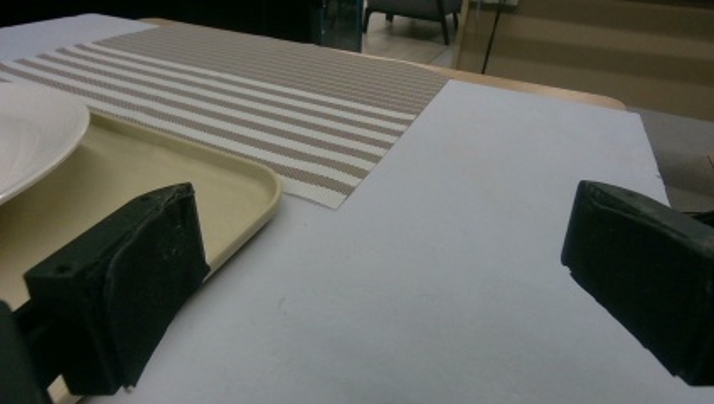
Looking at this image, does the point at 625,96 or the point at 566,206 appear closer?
the point at 566,206

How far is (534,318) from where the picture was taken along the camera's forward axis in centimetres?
16.3

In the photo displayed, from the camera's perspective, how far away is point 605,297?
8.0 cm

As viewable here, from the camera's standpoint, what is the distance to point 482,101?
36.1 centimetres

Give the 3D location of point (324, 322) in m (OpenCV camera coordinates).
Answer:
(-0.014, 0.053, 0.161)

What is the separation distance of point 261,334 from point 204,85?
0.991 feet

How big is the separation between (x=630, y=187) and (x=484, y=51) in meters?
1.28

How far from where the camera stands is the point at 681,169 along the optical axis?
5.328ft

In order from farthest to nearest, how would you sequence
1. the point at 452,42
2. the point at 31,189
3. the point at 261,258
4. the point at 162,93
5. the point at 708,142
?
1. the point at 452,42
2. the point at 708,142
3. the point at 162,93
4. the point at 31,189
5. the point at 261,258

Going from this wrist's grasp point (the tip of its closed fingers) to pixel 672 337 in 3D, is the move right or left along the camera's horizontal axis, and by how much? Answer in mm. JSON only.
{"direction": "right", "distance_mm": 49}

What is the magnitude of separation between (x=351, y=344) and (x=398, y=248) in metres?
0.06

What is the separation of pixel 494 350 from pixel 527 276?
5.0cm

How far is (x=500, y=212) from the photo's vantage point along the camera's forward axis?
22.3 cm

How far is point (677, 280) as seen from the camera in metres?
0.06

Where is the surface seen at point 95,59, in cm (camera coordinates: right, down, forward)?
(-30.4, -16.5, 42.2)

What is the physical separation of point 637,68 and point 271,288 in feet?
4.91

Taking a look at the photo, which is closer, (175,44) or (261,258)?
(261,258)

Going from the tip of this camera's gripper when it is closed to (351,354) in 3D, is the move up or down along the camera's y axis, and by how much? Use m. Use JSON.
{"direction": "down", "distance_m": 0.056}

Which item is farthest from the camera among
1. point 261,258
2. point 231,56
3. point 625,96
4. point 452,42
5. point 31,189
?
point 452,42

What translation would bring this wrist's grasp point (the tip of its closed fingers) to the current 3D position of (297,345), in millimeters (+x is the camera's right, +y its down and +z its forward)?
(-34, 54, 40)

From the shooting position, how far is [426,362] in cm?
14.7

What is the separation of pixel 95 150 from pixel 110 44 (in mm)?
300

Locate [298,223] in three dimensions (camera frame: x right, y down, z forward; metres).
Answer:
(-0.033, 0.012, 0.213)

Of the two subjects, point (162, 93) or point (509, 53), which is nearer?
point (162, 93)

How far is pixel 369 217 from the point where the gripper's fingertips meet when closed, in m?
0.10

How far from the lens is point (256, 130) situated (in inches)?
11.74

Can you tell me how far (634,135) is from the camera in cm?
31.2
